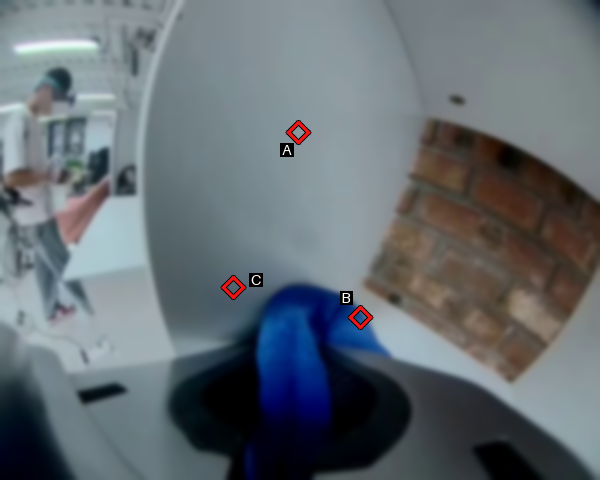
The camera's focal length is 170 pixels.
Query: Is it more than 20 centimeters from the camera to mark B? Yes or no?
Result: no
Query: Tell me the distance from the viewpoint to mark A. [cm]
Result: roughly 5.4 centimeters
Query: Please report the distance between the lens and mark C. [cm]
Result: roughly 6.2 centimeters
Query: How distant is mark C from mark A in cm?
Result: roughly 6.0 centimeters
